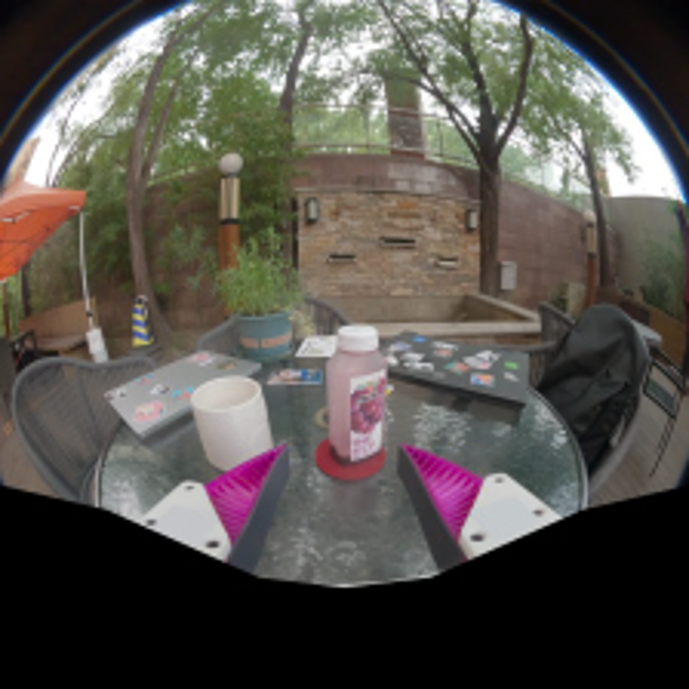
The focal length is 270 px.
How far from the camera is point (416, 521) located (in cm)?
21.8

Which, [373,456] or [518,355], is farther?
[518,355]

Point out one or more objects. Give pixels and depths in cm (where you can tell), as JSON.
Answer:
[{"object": "dark chair", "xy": [595, 376]}, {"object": "clear bottle", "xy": [358, 395]}, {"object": "round glass patio table", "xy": [336, 530]}, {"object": "red coaster", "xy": [355, 462], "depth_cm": 30.8}, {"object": "white cup", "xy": [232, 419], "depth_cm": 26.4}]

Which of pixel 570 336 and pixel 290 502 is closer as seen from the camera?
pixel 290 502

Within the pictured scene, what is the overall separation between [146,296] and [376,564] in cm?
348.6

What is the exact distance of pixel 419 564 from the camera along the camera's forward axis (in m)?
0.167

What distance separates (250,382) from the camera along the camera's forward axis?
325 mm

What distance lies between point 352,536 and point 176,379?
0.469 meters

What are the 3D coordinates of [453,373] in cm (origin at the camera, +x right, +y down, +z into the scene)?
(20.9, 6.0, 49.1)

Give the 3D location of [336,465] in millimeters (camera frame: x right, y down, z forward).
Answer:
(-11, 150, 304)

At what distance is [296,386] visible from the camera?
0.511m

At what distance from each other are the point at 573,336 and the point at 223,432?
0.736m

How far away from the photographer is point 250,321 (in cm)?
57.8

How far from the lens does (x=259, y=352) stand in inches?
24.04

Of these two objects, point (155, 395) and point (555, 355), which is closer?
point (155, 395)

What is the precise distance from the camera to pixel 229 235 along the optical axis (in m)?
2.214

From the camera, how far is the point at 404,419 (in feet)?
1.307

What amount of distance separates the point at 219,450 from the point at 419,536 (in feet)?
0.779
